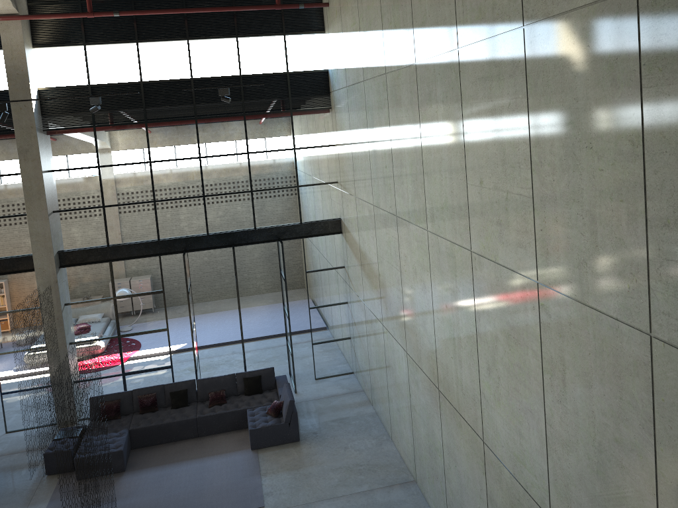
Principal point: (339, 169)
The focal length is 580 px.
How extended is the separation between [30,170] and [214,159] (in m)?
3.74

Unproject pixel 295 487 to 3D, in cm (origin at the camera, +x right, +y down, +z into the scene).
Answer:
(-74, 544, 993)

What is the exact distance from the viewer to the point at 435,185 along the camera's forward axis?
7539 mm

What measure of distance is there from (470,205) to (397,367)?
189 inches

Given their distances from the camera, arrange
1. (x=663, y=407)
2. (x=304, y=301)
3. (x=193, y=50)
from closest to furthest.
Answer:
(x=663, y=407) < (x=193, y=50) < (x=304, y=301)

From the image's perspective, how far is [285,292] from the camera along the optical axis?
13.7m

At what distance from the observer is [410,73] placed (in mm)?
8043

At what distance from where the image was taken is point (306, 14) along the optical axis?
1344cm

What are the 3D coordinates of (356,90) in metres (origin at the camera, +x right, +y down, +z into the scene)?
(0.34, -1.50, 11.15)

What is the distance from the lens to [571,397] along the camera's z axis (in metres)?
4.91

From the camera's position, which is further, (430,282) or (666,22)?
(430,282)

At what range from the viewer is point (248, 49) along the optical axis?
13209 mm

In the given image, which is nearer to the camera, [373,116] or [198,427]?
[373,116]

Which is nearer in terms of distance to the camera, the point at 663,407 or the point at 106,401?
the point at 663,407

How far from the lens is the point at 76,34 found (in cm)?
1245

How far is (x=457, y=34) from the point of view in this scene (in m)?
6.42

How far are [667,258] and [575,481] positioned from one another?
2.47 metres

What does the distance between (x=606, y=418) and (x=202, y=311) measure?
17.3m

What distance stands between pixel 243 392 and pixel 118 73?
7455mm

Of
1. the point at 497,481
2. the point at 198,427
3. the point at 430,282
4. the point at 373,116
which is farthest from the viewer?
the point at 198,427

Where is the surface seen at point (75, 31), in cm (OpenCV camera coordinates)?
(-564, -295, 1244)

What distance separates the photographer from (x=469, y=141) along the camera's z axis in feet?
20.9

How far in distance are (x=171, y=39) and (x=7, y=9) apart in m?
3.15
